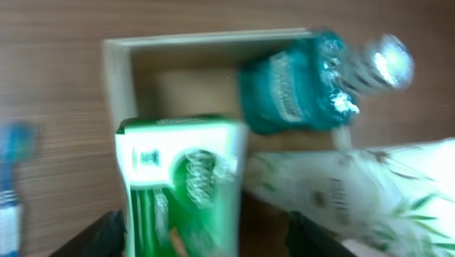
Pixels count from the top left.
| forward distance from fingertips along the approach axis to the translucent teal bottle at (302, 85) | 145 millimeters |
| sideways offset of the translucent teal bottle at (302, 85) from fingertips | right 76 millimeters |
